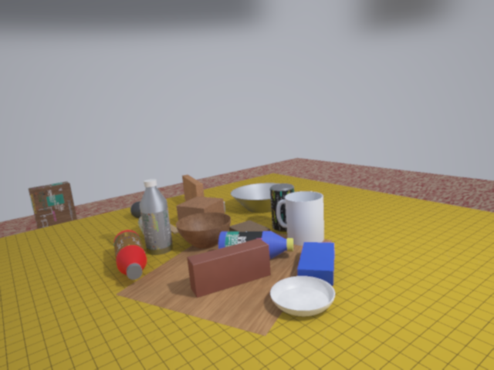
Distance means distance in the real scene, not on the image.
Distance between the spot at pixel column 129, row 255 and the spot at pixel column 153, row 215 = 0.130 meters
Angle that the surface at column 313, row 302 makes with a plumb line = 90°
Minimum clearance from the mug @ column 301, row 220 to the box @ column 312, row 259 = 0.050 meters
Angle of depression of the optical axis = 14°
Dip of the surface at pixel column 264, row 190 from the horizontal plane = 50°
